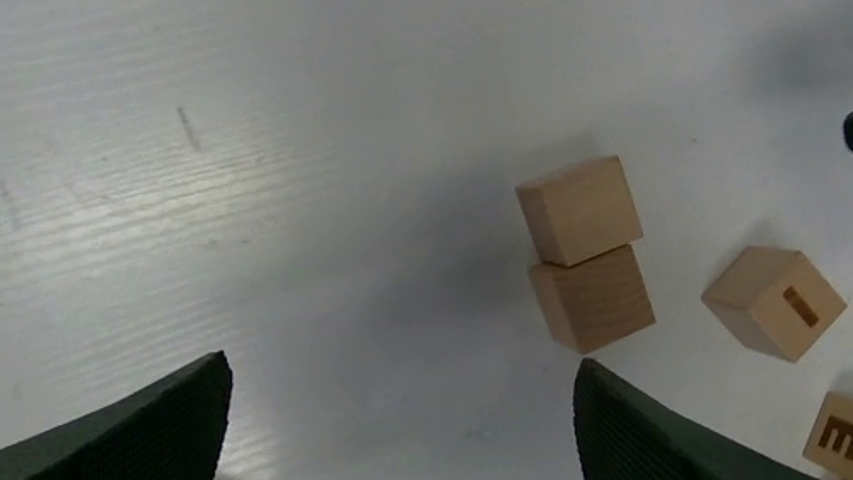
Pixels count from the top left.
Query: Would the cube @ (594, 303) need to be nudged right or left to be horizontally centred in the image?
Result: left
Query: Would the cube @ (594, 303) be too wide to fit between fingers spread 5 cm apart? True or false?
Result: false
